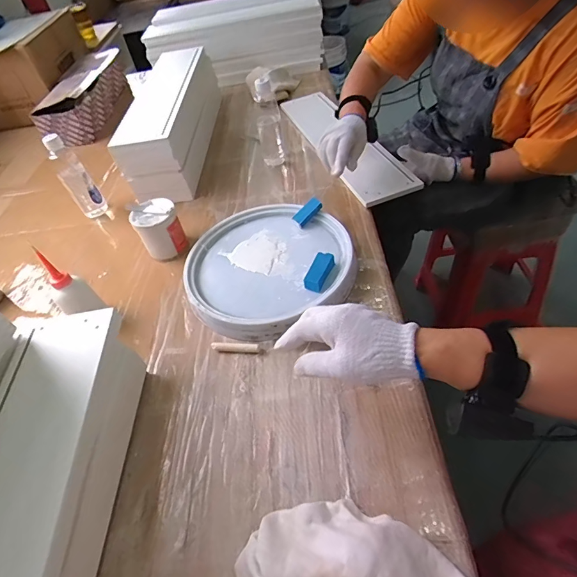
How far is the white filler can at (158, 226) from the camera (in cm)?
76.5
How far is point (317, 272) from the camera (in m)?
0.631
